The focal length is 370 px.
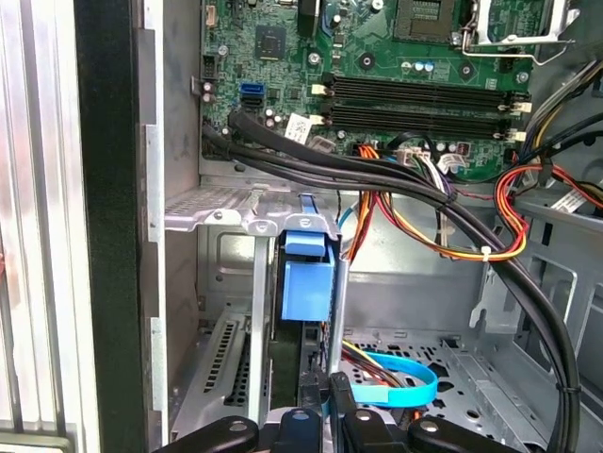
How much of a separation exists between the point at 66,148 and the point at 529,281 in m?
0.350

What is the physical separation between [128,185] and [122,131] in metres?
0.019

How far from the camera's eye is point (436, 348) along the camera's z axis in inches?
13.07

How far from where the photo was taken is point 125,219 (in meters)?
0.138

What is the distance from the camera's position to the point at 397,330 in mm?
344

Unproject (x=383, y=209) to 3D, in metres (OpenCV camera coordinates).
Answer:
(0.053, -0.013, 0.240)

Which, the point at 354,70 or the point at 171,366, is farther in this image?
the point at 354,70

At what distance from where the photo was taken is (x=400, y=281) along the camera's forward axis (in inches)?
13.17

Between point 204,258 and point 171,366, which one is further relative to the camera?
point 204,258

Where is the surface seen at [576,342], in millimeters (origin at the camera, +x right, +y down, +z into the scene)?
(164, 67, 221)

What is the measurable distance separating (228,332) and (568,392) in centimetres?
22.8

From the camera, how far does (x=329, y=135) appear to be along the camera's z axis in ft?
0.924

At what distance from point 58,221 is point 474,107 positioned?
349mm

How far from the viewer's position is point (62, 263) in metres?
0.322

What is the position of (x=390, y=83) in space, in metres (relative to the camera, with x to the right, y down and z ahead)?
(0.065, -0.108, 0.274)

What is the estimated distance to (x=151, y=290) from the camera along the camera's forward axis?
15.1cm

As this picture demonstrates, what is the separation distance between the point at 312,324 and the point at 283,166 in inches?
3.83

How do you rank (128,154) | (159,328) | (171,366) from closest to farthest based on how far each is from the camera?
1. (128,154)
2. (159,328)
3. (171,366)

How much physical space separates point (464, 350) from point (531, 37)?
10.18 inches

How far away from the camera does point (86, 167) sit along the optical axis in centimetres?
13.3

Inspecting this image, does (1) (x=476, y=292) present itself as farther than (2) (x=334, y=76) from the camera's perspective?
Yes

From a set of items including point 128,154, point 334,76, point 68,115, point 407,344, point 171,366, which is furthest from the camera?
point 407,344

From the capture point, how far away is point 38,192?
0.307m
